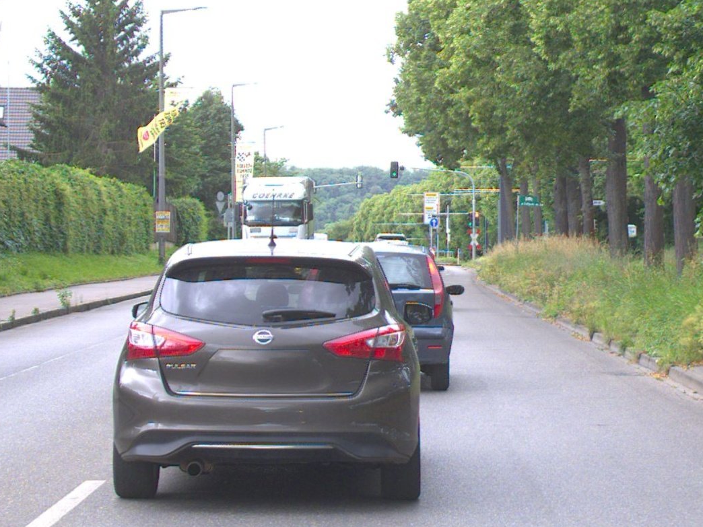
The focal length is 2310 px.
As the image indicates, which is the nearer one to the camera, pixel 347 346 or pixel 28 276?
pixel 347 346

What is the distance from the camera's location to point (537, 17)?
166ft

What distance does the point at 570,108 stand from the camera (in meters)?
60.1

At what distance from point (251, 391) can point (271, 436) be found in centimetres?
29

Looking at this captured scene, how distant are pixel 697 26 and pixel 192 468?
22.4m

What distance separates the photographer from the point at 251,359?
1256 cm

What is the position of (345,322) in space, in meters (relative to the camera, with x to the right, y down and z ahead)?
(-0.03, 0.32, 12.65)

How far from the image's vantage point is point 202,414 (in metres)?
12.5

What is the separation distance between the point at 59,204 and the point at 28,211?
536 cm

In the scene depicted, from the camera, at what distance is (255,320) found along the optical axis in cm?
1272

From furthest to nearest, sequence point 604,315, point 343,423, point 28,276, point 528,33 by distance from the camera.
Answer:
point 28,276 → point 528,33 → point 604,315 → point 343,423

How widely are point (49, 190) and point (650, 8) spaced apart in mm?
36907

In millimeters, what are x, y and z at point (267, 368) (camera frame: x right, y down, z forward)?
(-453, 565, 12518)

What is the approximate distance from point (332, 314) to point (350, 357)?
0.89 feet

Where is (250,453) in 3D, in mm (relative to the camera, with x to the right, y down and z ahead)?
(-547, 1022, 12478)

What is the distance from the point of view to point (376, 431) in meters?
12.5

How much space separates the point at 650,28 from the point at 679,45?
864 millimetres

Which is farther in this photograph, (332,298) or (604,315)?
(604,315)

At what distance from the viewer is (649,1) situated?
39.2m

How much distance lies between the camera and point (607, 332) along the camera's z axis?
3645cm

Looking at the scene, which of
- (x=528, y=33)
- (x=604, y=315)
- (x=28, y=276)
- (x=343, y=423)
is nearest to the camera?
(x=343, y=423)

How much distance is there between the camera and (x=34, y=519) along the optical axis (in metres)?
12.7

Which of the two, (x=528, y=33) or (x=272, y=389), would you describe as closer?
(x=272, y=389)
